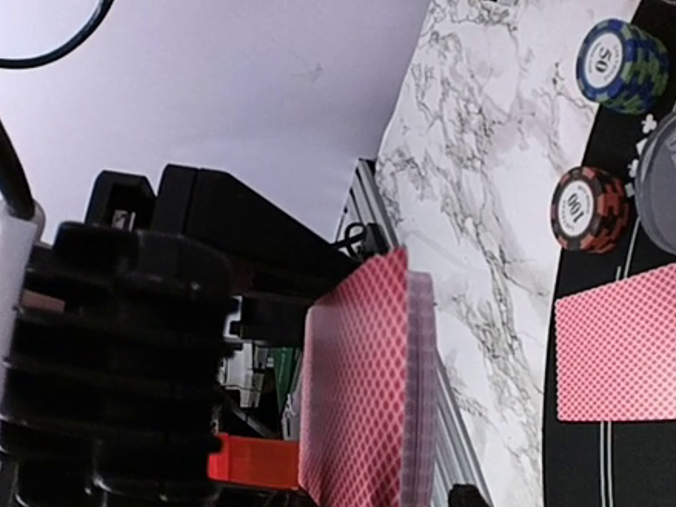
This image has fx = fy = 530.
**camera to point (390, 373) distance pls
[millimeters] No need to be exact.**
108 mm.

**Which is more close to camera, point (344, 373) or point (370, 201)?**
Point (344, 373).

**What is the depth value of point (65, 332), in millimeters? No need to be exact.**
51 mm.

